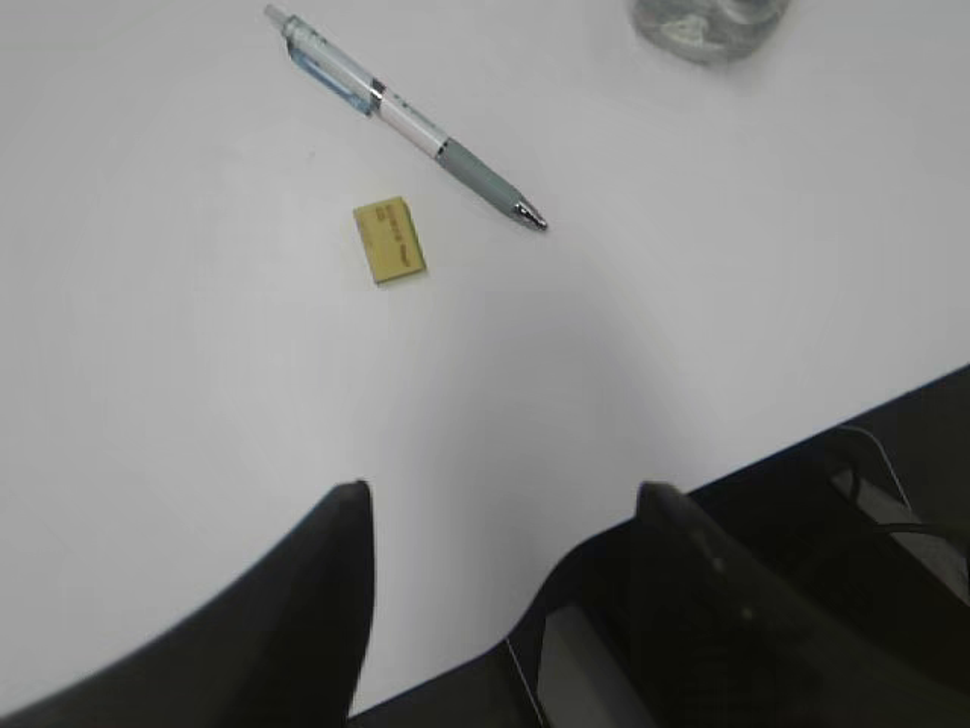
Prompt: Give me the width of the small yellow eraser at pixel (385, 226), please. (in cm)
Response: Best guess: 2.1 centimetres.

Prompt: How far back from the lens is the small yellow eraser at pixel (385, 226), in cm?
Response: Looks like 30.6 centimetres.

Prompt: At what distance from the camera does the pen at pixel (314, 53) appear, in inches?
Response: It's roughly 12.2 inches from the lens.

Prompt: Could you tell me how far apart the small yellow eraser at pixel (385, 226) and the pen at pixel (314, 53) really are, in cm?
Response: Somewhere around 7.8 centimetres.

